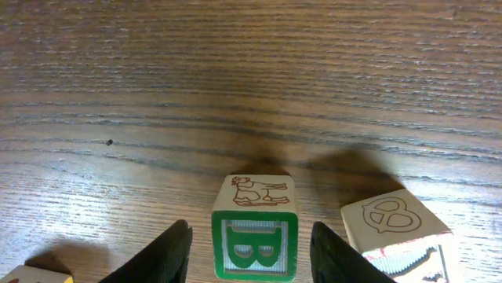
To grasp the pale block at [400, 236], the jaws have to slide right.
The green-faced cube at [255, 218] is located 12 millimeters from the end effector's fingertips.
